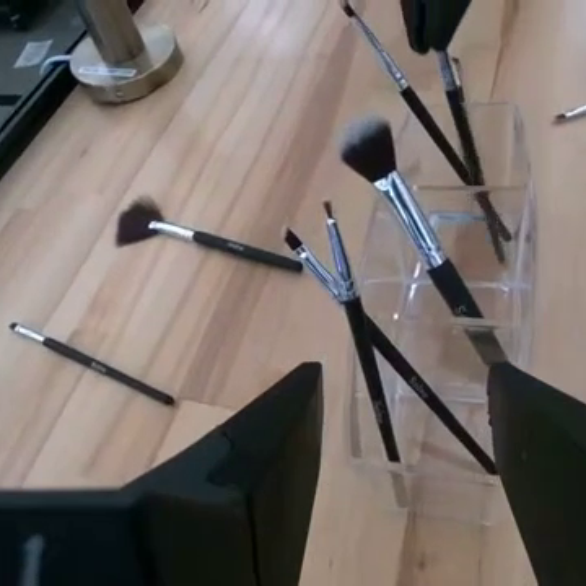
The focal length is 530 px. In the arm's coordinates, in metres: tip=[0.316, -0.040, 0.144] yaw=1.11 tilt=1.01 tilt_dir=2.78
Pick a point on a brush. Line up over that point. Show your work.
Brush: pixel (144, 225)
Where the gripper would land: (437, 550)
Offset right in the picture ≈ -0.186 m
Offset up in the picture ≈ 0.216 m
Picture right, in the arm's axes = (cos(yaw), sin(yaw)) = (cos(1.11), sin(1.11)) = (0.445, 0.896)
Picture up, in the arm's axes = (-sin(yaw), cos(yaw)) = (-0.896, 0.445)
Move = offset right · picture right + offset up · picture up = -0.186 · (0.445, 0.896) + 0.216 · (-0.896, 0.445) = (-0.276, -0.071) m
New position = tip + move = (0.316, -0.040) + (-0.276, -0.071) = (0.040, -0.111) m
Distance to move = √((-0.276)² + (-0.071)²) = 0.285 m
Lined up before the move (within 0.02 m)? 0.285 ≥ 0.02, so no
